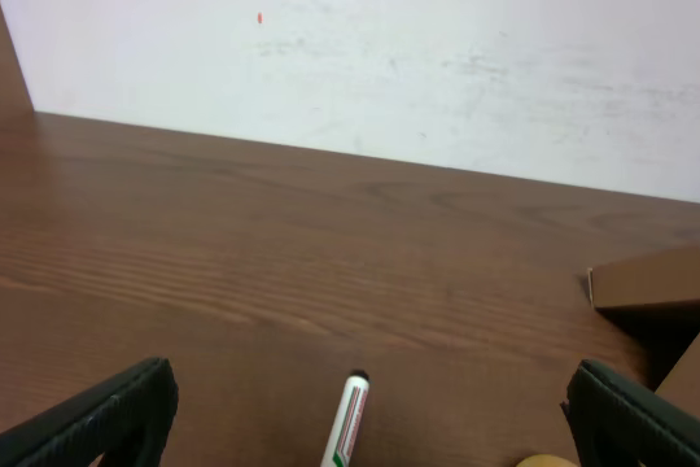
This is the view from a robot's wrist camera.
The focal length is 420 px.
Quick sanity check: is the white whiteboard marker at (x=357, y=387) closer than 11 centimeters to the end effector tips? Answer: no
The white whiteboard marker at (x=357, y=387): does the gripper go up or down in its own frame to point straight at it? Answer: down
